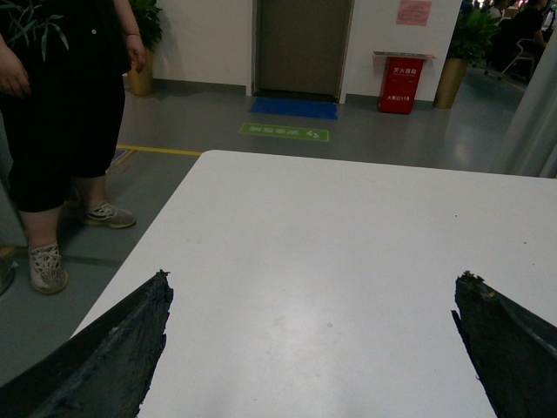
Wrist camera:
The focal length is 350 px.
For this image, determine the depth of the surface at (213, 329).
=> Around 34 cm.
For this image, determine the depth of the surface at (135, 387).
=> Around 8 cm.
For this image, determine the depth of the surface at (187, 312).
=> Around 36 cm.
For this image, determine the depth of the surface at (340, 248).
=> Around 47 cm.
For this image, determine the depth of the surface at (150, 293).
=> Around 9 cm.
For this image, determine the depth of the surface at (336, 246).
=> Around 48 cm.
